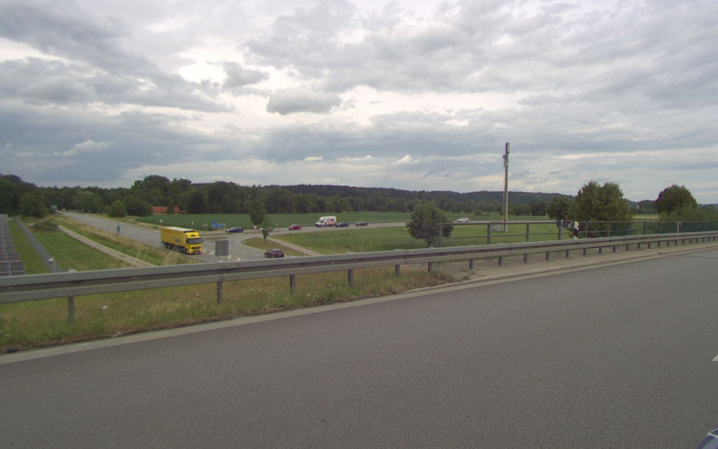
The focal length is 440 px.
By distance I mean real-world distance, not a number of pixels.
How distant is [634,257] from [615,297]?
9396 mm

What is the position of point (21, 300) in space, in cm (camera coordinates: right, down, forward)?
(-394, 84, 526)

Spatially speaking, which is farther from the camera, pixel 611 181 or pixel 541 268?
pixel 611 181

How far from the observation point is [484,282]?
10.0 metres

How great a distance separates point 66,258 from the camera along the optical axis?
246 ft

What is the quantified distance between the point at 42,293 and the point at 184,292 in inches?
146

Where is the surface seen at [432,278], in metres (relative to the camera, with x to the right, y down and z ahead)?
(1.60, 1.11, 9.60)

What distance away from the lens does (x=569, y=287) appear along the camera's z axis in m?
9.49

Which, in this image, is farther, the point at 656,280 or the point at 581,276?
the point at 581,276

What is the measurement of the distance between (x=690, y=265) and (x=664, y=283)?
505 centimetres

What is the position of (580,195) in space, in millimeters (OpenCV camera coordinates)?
(32752, -4138, 65176)

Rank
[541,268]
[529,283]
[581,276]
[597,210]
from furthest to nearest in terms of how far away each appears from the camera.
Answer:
[597,210] > [541,268] > [581,276] > [529,283]

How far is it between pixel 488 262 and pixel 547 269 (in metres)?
1.59

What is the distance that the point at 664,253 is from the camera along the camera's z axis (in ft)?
59.5

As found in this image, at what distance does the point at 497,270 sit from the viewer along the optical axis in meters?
11.5

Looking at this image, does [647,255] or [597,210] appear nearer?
[647,255]

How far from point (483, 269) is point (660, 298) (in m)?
4.19

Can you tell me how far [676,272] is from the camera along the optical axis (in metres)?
12.0

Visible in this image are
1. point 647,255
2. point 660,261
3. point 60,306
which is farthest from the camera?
point 647,255

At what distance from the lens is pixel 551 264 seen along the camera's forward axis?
1308 cm

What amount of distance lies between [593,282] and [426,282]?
4.06m

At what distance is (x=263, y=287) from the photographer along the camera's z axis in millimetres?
9368

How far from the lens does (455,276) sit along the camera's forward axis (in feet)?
32.7
